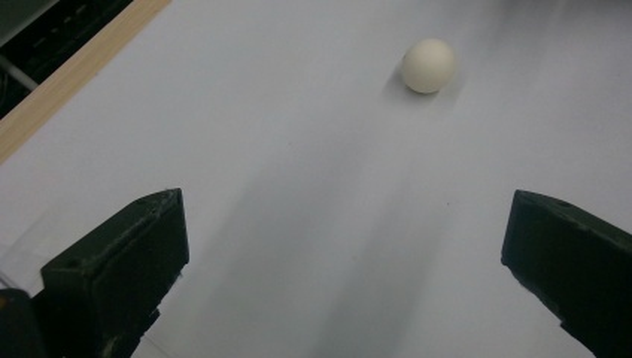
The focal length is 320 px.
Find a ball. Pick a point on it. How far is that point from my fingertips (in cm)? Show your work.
Where the fingertips would meet: at (343, 200), depth ≈ 11.4 cm
Ball: at (428, 66), depth ≈ 23.8 cm
Ahead = object depth − fingertip depth = 23.8 − 11.4 = 12.4 cm
Right of the fingertips ≈ 7.3 cm
Down from the fingertips ≈ -9.1 cm
Total distance = √(ahead² + right² + down²) = √(12.4² + 7.3² + (-9.1)²) = 17.0 cm
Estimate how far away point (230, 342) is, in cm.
20.3
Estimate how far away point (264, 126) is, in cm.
28.3
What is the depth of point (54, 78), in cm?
40.4
